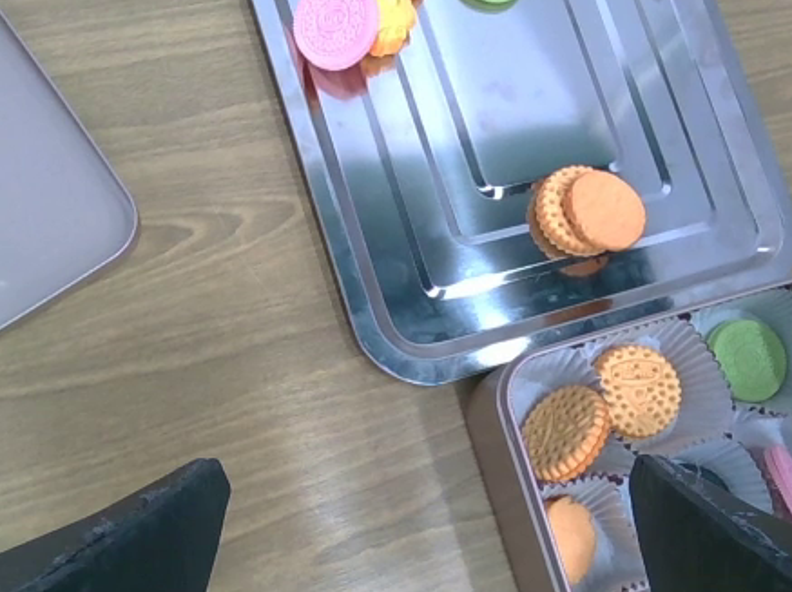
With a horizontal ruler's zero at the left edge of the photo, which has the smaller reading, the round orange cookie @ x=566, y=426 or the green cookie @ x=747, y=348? the round orange cookie
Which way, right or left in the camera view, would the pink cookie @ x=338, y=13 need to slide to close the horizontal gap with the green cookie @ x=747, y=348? right
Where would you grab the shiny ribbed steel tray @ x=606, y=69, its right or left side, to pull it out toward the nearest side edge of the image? right
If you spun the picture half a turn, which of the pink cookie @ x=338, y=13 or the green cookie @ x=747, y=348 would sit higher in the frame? the green cookie
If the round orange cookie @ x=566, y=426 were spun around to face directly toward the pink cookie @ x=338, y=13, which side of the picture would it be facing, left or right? left
